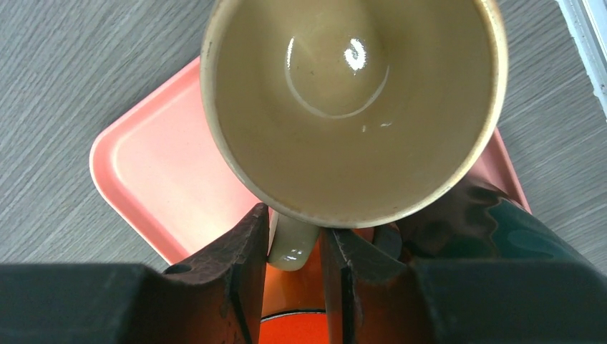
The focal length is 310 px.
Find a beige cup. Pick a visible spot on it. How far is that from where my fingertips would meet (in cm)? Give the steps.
Where the fingertips would meet: at (293, 213), depth ≈ 14.9 cm
Beige cup: at (353, 85), depth ≈ 13.7 cm
Forward = object depth - fingertip depth = 13.7 - 14.9 = -1.2 cm
Right of the fingertips ≈ 2.7 cm
Down from the fingertips ≈ -5.8 cm
Straight-line distance = sqrt(forward^2 + right^2 + down^2) = sqrt((-1.2)^2 + 2.7^2 + (-5.8)^2) = 6.5 cm
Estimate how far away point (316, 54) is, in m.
0.13
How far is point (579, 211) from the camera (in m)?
0.20
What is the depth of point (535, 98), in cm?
16.9
